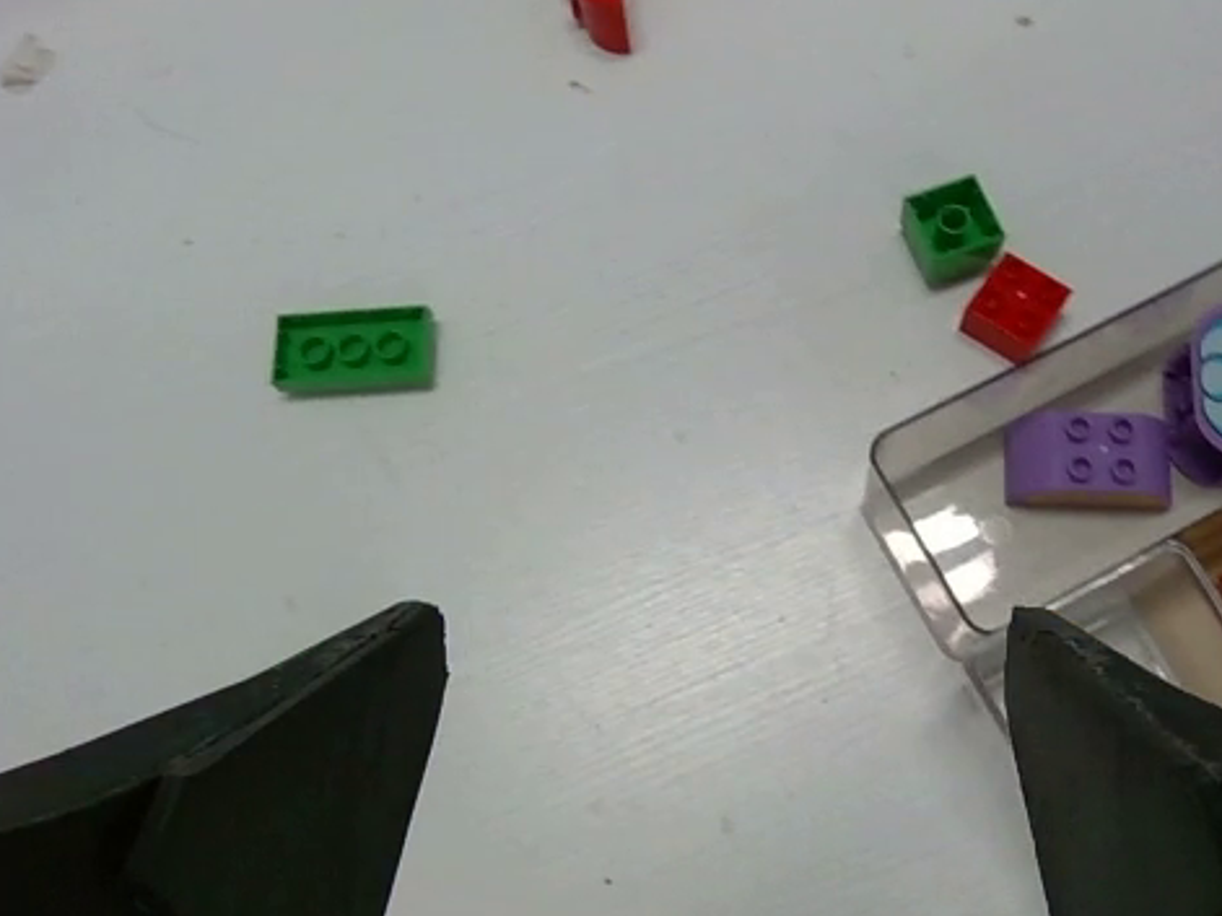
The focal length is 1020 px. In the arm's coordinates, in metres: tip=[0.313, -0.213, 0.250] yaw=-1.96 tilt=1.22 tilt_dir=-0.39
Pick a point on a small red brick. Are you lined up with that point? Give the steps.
Small red brick: pixel (1010, 307)
Spot straight below the gripper: (750, 776)
Gap right in the picture ~ 0.103 m
Gap up in the picture ~ 0.178 m
Picture right, in the arm's axes = (cos(yaw), sin(yaw)) = (cos(-1.96), sin(-1.96)) = (-0.379, -0.925)
Picture up, in the arm's axes = (-sin(yaw), cos(yaw)) = (0.925, -0.379)
Move = gap right * picture right + gap up * picture up = 0.103 * (-0.379, -0.925) + 0.178 * (0.925, -0.379) = (0.126, -0.163) m
New position = tip + move = (0.313, -0.213) + (0.126, -0.163) = (0.439, -0.376) m
Length of the move = sqrt(0.126**2 + (-0.163)**2) = 0.206 m
Lined up (within 0.02 m)? 0.206 >= 0.02, so no
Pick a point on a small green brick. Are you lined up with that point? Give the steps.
Small green brick: pixel (950, 229)
Spot straight below the gripper: (750, 776)
Gap right in the picture ~ 0.083 m
Gap up in the picture ~ 0.219 m
Picture right, in the arm's axes = (cos(yaw), sin(yaw)) = (cos(-1.96), sin(-1.96)) = (-0.379, -0.925)
Picture up, in the arm's axes = (-sin(yaw), cos(yaw)) = (0.925, -0.379)
Move = gap right * picture right + gap up * picture up = 0.083 * (-0.379, -0.925) + 0.219 * (0.925, -0.379) = (0.171, -0.160) m
New position = tip + move = (0.313, -0.213) + (0.171, -0.160) = (0.484, -0.373) m
Length of the move = sqrt(0.171**2 + (-0.160)**2) = 0.234 m
Lined up (within 0.02 m)? 0.234 >= 0.02, so no
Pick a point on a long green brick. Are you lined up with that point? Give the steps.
Long green brick: pixel (351, 349)
Spot straight below the gripper: (750, 776)
Gap right in the picture ~ -0.167 m
Gap up in the picture ~ 0.172 m
Picture right, in the arm's axes = (cos(yaw), sin(yaw)) = (cos(-1.96), sin(-1.96)) = (-0.379, -0.925)
Picture up, in the arm's axes = (-sin(yaw), cos(yaw)) = (0.925, -0.379)
Move = gap right * picture right + gap up * picture up = -0.167 * (-0.379, -0.925) + 0.172 * (0.925, -0.379) = (0.222, 0.089) m
New position = tip + move = (0.313, -0.213) + (0.222, 0.089) = (0.535, -0.124) m
Length of the move = sqrt(0.222**2 + 0.089**2) = 0.239 m
Lined up (within 0.02 m)? 0.239 >= 0.02, so no
